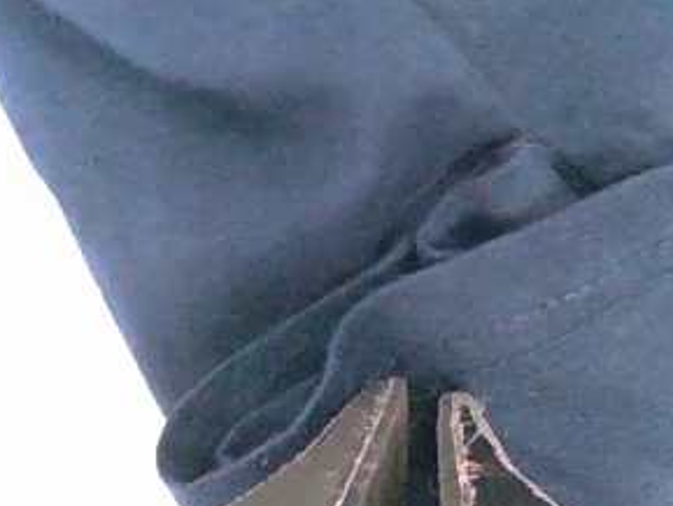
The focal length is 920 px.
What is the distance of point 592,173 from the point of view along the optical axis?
15.4 cm

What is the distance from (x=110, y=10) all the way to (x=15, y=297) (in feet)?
0.163

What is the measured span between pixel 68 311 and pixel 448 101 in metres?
0.072

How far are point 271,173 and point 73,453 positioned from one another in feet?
0.194

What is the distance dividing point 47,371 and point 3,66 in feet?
0.163

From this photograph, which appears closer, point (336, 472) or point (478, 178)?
point (336, 472)

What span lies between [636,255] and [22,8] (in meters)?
0.105

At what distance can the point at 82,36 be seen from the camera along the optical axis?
0.149 metres

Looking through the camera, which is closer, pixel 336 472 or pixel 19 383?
pixel 336 472

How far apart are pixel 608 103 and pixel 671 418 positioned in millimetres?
55

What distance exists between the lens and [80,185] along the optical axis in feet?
0.499

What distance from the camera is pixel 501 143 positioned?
153 millimetres

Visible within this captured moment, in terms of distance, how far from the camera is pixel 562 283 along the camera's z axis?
0.147m

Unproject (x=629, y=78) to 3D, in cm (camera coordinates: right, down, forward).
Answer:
(5.0, -3.0, 15.2)

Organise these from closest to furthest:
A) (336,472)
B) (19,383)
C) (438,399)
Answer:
(336,472)
(438,399)
(19,383)

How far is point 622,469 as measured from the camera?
0.502 feet

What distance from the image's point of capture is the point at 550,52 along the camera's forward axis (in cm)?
15.3

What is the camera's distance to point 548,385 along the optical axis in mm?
149

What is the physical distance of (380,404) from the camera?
13.1 centimetres

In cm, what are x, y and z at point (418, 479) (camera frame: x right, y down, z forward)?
(1.3, 3.5, 13.9)

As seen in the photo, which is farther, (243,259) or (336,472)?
(243,259)

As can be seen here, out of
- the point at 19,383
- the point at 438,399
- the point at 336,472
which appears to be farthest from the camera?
the point at 19,383

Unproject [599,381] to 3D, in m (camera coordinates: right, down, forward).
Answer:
(0.044, 0.022, 0.150)
